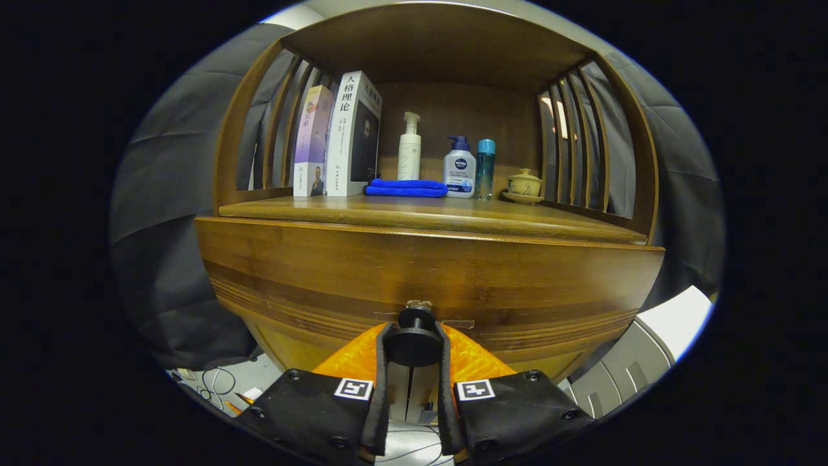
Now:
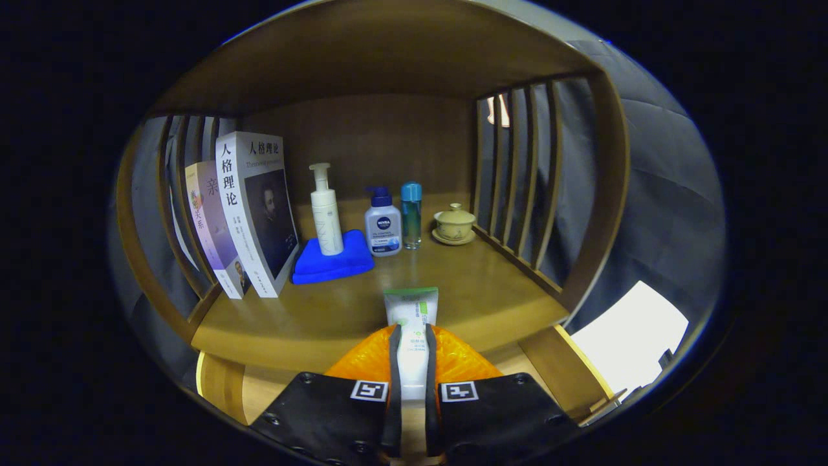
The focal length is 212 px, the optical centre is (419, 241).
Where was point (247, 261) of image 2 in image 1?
[335, 154]
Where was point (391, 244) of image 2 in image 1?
[464, 186]
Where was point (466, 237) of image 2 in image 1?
[535, 195]
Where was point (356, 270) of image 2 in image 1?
[429, 192]
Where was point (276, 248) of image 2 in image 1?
[359, 167]
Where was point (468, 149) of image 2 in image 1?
[534, 134]
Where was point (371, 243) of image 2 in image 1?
[447, 180]
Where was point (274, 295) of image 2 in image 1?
[343, 194]
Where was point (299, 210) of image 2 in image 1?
[383, 160]
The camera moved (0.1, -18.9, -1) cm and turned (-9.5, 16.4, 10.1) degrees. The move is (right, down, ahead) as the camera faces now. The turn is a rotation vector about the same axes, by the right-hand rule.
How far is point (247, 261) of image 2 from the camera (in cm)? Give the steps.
Match in image 1: (335, 154)
Lens distortion: too large to triangulate
Estimated depth ≈ 21.2 cm
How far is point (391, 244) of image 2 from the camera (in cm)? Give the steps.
Match in image 1: (464, 186)
Lens distortion: too large to triangulate
Estimated depth ≈ 36.7 cm
